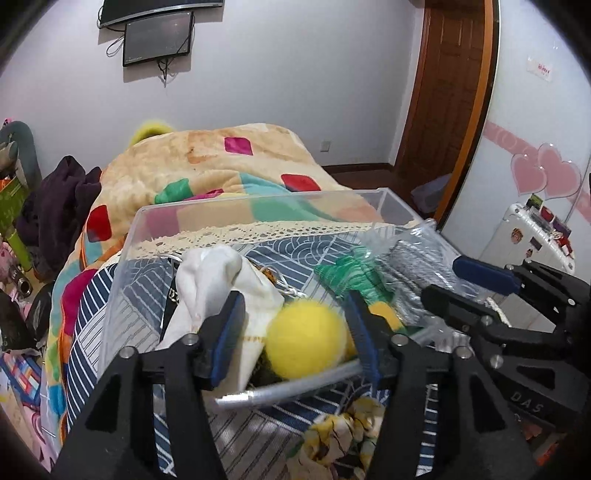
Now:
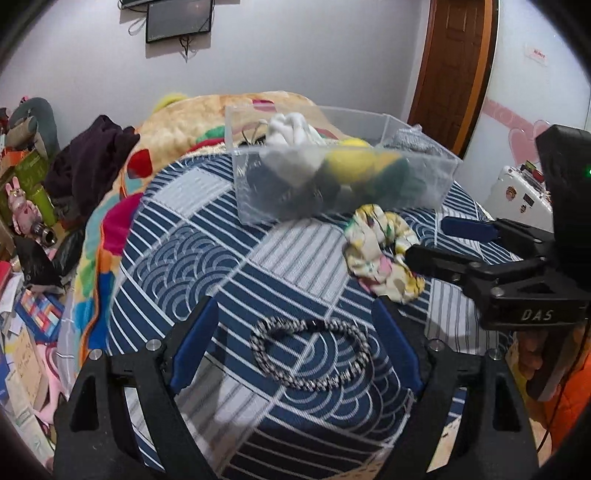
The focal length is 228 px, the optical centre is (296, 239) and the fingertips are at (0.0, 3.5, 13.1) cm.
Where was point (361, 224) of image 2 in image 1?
[304, 462]
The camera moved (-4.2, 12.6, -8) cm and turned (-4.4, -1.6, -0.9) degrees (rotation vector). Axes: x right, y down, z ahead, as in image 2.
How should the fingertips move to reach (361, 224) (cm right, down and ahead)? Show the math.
Same point in image 1: (304, 462)
Lens distortion: too large to triangulate
Estimated depth ~ 16.7 cm
Right of the camera = (x - centre x) * depth / focal length = (361 - 296) * 16.7 / 228 = 4.8 cm
Down from the camera = (y - centre y) * depth / focal length = (224 - 239) * 16.7 / 228 = -1.1 cm
Offset = (right, down, depth) - fingertips = (4.8, -1.1, 16.7) - (0.0, 3.5, 13.1) = (4.8, -4.6, 3.6) cm
If I closed now, would that point be between the fingertips? no
